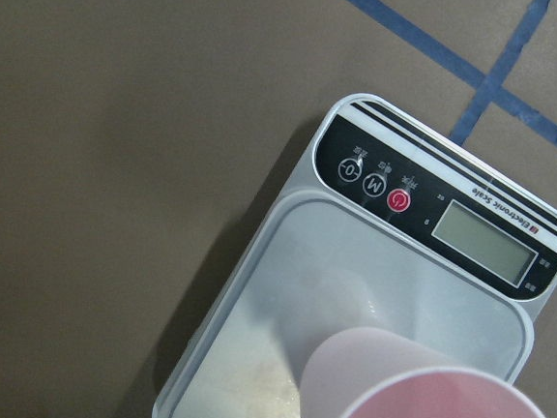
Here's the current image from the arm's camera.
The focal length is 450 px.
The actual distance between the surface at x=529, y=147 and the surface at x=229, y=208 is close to seventeen centimetres.
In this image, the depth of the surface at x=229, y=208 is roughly twenty-four centimetres.
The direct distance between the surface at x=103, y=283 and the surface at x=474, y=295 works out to nineteen centimetres.
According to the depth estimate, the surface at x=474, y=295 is twenty-two centimetres from the camera.
